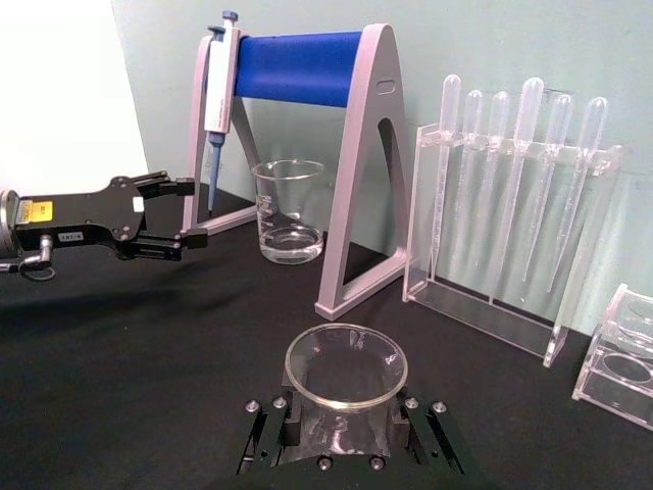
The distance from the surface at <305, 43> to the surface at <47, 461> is 414 mm.
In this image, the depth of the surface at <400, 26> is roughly 425 mm.
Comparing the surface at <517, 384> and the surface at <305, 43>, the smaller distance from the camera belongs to the surface at <517, 384>.
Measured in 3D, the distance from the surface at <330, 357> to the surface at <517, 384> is 240 mm.
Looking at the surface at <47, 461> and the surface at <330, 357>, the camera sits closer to the surface at <330, 357>.
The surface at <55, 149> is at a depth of 913 mm.
